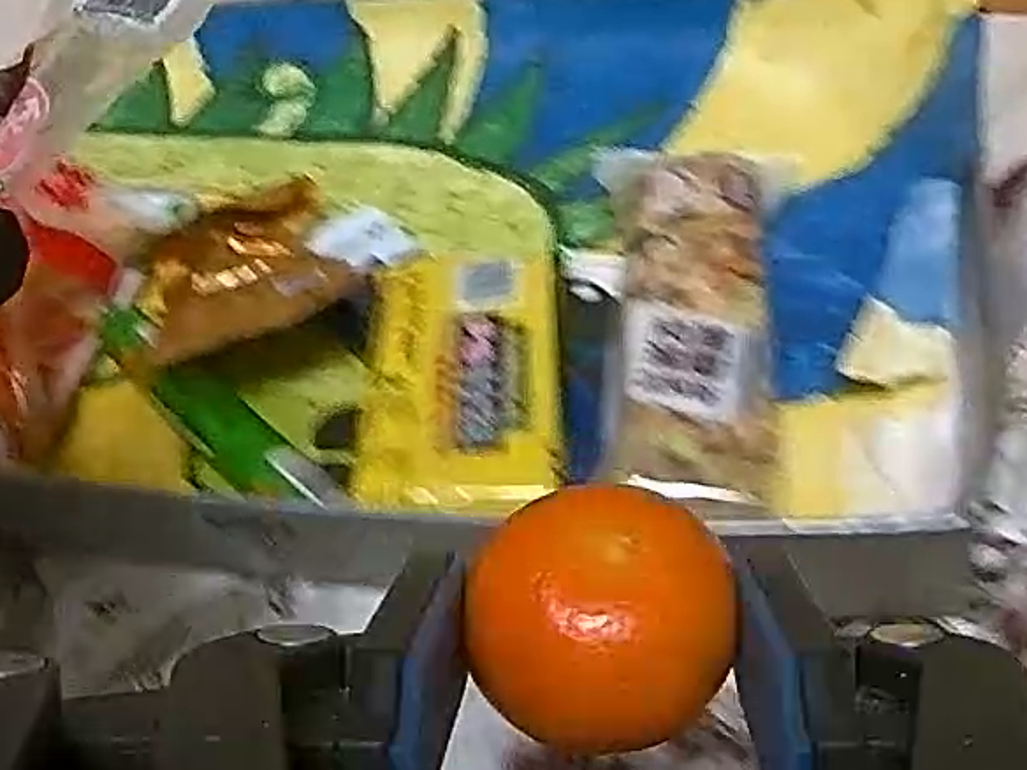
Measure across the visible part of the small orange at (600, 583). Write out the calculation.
Real span ~ 2.8 cm
Endpoints: (600, 484), (600, 751)
Span in pixels = 751 - 484 = 267 px
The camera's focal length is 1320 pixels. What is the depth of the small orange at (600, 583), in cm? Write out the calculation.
Distance = focal length * real span / span in pixels = 1320 * 2.8 / 267 = 13.8 cm
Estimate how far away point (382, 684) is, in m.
0.101
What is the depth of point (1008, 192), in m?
0.368
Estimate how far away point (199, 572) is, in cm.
31.9
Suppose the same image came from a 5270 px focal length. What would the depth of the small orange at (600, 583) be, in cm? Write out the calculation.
Distance = focal length * real span / span in pixels = 5270 * 2.8 / 267 = 55.3 cm
